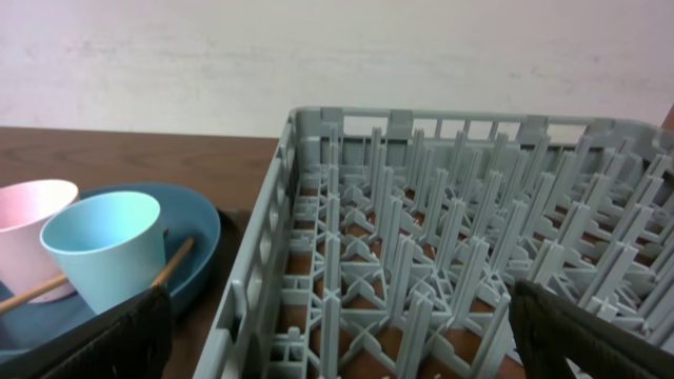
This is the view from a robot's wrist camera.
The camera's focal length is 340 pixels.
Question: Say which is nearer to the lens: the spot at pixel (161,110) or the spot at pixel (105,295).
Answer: the spot at pixel (105,295)

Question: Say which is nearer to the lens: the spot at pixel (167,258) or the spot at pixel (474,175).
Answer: the spot at pixel (167,258)

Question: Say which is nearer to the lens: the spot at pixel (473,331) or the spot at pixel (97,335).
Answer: the spot at pixel (97,335)

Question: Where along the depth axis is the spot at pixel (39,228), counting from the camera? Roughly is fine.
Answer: approximately 25 cm

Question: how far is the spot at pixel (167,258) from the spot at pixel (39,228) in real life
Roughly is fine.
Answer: approximately 11 cm

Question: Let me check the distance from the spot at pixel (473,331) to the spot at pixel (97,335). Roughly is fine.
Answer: approximately 27 cm

